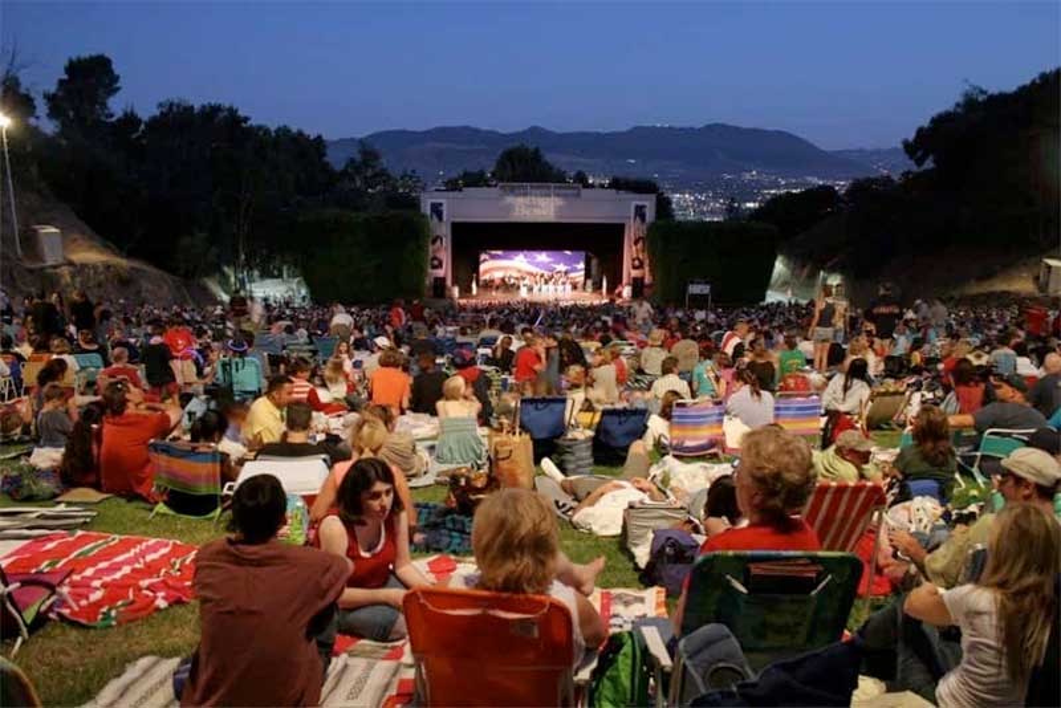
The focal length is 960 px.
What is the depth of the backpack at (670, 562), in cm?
478.9
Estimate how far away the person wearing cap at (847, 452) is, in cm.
540.6
